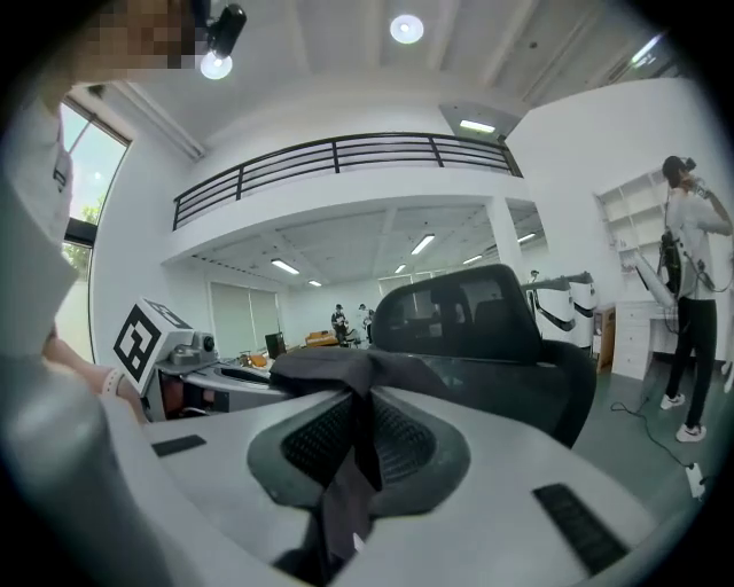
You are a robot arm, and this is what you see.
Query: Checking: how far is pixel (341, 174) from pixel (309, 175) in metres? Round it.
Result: 0.5 m
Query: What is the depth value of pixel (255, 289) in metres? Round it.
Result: 4.6 m
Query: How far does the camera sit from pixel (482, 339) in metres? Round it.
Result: 0.3 m
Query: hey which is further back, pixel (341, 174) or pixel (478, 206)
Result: pixel (478, 206)
